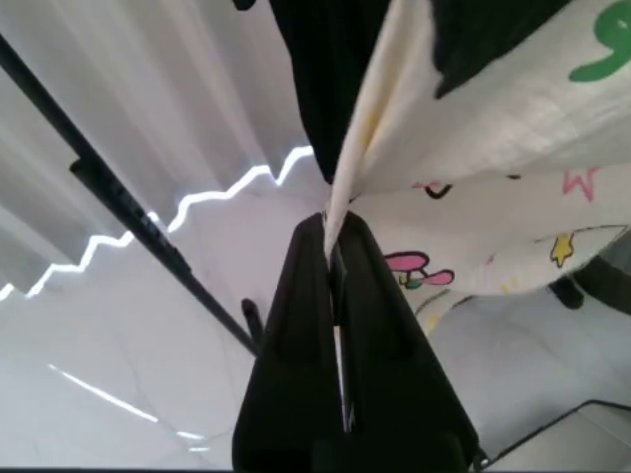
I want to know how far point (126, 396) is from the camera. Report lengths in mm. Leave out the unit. 1090
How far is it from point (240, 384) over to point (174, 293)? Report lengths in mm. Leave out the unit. 351
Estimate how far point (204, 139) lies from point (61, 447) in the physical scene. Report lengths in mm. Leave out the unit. 889
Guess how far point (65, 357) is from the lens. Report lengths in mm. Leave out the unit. 1184
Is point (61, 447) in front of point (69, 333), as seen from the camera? Yes.
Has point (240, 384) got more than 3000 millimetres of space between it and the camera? No.
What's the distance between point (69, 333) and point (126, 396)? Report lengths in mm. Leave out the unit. 296
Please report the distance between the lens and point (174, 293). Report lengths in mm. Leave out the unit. 1241
